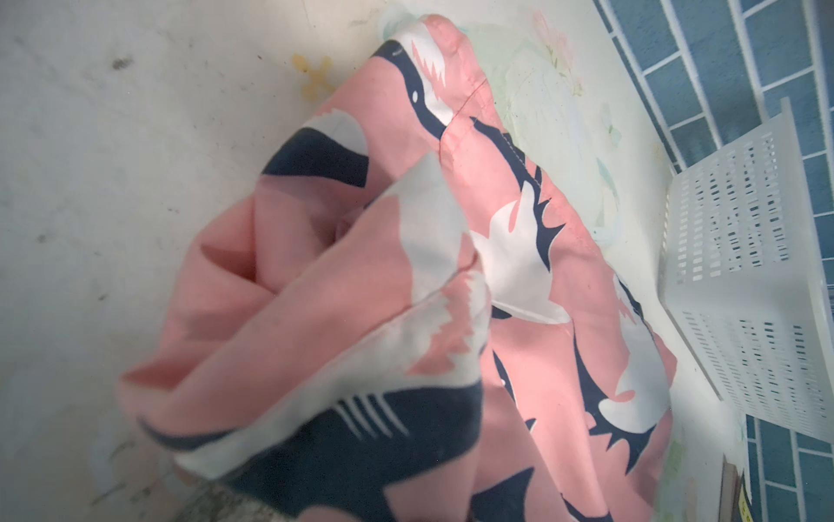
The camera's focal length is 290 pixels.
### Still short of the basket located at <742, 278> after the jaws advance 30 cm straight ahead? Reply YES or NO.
NO

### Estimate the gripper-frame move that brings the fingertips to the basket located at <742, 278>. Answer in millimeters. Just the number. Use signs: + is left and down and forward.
(-301, 33, 170)

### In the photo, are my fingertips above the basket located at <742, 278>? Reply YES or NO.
NO

